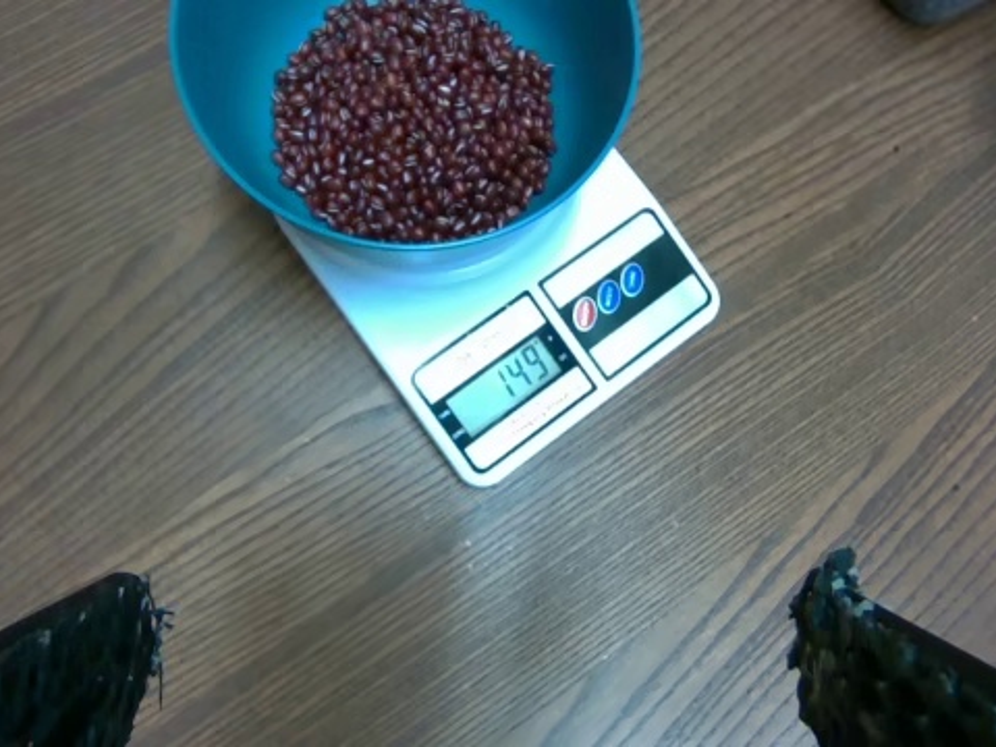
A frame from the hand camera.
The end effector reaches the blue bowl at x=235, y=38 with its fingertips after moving 4 inches left, 3 inches up and 9 inches forward.
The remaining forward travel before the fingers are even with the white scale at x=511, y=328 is 8 inches.
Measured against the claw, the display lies right.
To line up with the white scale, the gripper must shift right.
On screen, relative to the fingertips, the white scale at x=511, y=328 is higher.
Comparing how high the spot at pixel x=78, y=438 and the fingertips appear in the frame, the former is higher.
